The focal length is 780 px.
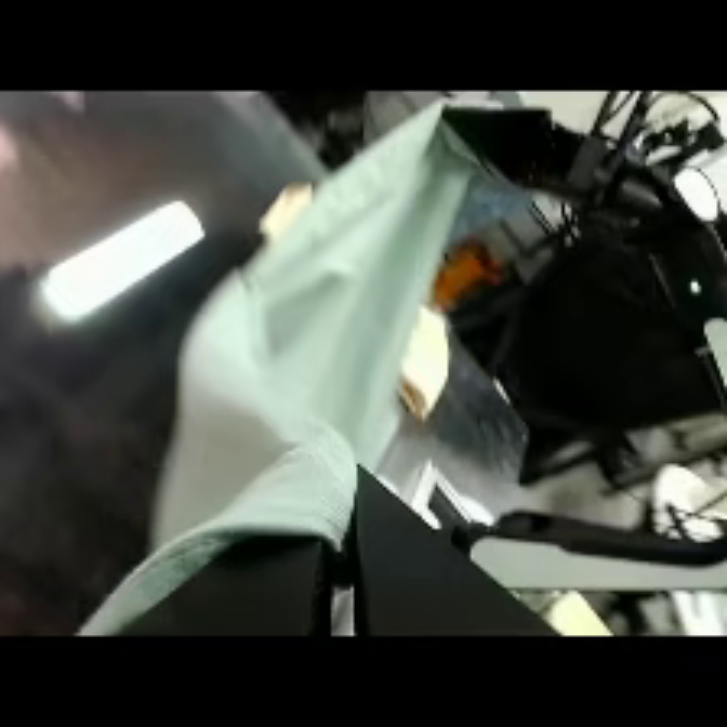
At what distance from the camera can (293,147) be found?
118.0 centimetres

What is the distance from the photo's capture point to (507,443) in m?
1.264

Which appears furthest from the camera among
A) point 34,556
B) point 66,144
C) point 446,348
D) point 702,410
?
point 702,410

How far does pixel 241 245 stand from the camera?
0.942 meters

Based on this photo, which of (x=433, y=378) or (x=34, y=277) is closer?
(x=34, y=277)

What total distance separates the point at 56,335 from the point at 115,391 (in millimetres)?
67

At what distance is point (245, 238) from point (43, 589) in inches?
20.73

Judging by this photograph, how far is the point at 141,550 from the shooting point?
2.038 ft

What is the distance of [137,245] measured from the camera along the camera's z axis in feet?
2.621

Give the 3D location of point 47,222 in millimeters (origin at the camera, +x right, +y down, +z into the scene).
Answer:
(-269, -142, 717)

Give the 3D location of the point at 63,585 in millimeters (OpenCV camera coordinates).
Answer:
(-197, 150, 556)

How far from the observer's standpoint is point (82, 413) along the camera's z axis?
2.099ft

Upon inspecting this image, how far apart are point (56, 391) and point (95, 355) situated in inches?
2.37

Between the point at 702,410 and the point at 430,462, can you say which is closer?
the point at 430,462

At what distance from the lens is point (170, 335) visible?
0.766 metres

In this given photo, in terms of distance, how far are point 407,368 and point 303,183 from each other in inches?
12.78

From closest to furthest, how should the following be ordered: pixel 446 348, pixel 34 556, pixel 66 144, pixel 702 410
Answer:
pixel 34 556 → pixel 66 144 → pixel 446 348 → pixel 702 410

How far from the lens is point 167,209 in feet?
2.840

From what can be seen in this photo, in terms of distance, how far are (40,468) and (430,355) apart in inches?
24.53

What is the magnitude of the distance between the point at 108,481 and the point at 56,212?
0.274 meters

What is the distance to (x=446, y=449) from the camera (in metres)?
1.091

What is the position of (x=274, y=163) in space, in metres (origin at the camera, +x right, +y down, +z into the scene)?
(-0.092, -0.302, 1.110)

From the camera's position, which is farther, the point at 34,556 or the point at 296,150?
the point at 296,150
